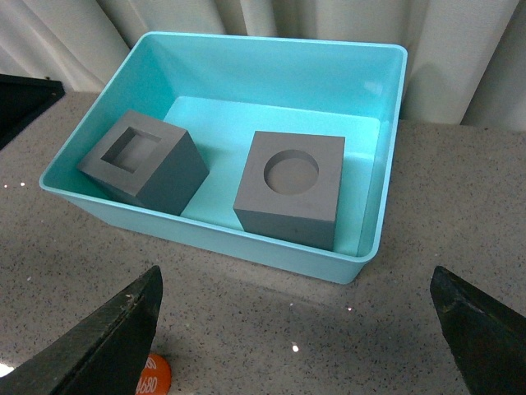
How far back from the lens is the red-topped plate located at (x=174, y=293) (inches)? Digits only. Not in the image.
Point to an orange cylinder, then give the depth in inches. (x=152, y=377), 11.0 inches
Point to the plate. Not in view.
